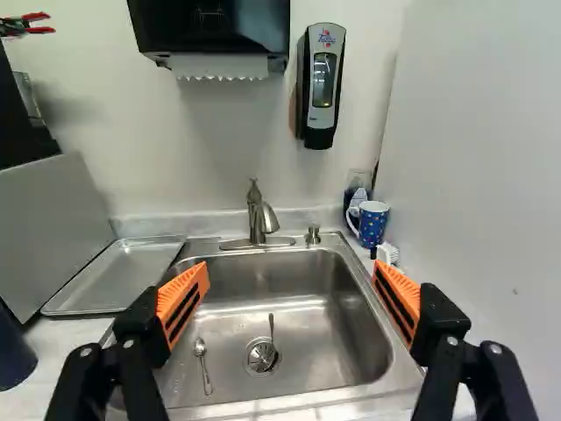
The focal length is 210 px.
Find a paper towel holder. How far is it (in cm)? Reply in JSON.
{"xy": [223, 37], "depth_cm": 39.2}
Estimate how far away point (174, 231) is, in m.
0.76
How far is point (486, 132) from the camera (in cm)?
34.9
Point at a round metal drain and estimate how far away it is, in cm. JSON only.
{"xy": [261, 360], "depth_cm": 59.9}
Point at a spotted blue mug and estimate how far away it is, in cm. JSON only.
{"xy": [372, 212], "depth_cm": 63.3}
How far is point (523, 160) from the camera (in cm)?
29.5
